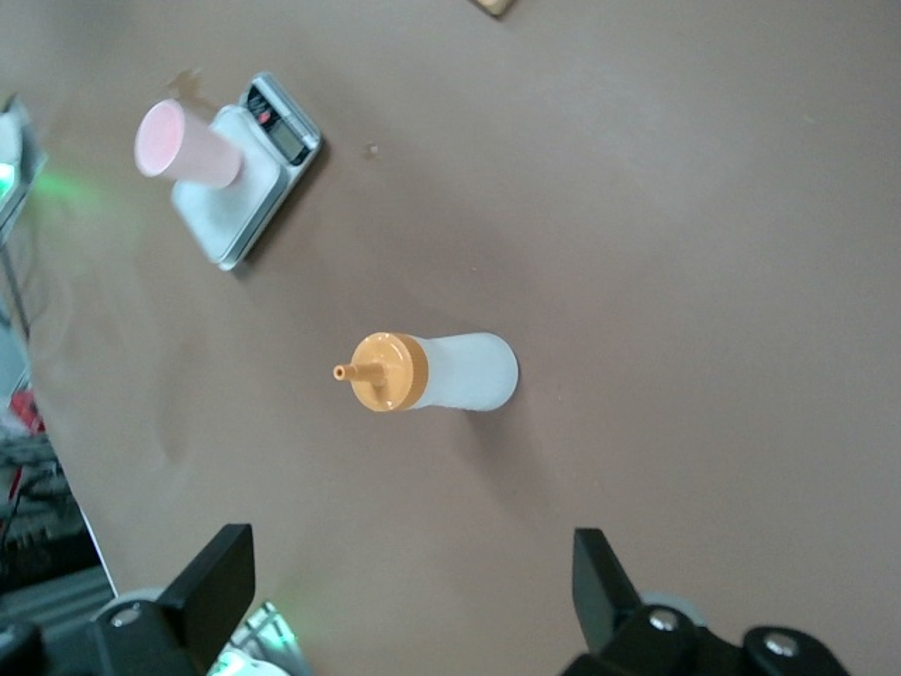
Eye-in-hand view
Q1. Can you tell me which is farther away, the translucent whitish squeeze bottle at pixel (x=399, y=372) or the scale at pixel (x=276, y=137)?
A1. the scale

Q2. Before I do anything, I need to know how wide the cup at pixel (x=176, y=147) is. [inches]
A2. 2.8 inches

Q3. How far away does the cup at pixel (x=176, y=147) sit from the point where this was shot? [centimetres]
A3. 54.5 centimetres

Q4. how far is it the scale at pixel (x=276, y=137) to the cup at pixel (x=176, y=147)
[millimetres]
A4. 113 millimetres

